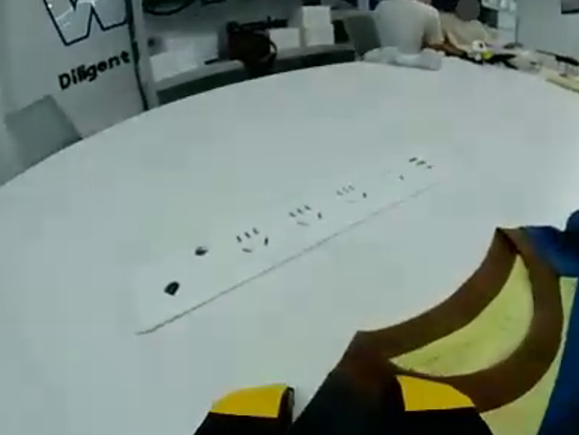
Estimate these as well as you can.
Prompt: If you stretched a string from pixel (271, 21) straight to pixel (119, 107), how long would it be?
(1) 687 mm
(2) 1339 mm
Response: 2

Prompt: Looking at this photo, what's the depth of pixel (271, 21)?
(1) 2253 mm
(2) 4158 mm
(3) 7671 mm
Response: 1

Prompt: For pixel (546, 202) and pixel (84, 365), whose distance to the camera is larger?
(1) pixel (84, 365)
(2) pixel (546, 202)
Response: 2

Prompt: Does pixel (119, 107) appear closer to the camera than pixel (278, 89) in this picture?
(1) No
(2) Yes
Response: 1

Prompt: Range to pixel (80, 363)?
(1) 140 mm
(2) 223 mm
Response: 1

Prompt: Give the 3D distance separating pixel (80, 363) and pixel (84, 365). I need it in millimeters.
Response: 4 mm

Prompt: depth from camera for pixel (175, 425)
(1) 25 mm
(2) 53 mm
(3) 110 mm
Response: 3

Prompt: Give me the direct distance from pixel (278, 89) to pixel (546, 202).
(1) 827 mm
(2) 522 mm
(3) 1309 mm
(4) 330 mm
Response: 2

